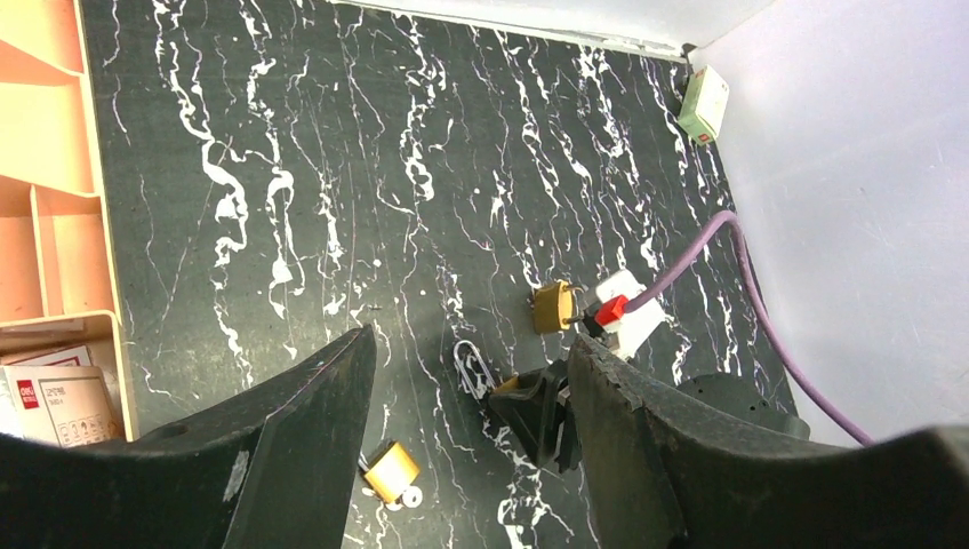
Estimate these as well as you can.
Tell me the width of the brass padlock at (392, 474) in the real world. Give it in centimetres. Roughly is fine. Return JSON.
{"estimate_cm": 3}
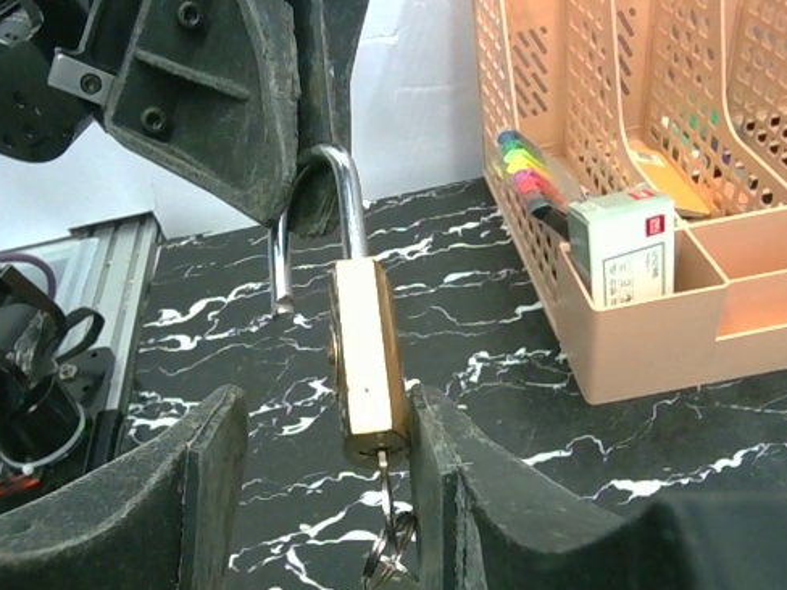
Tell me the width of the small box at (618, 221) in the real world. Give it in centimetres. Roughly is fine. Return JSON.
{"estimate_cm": 6}
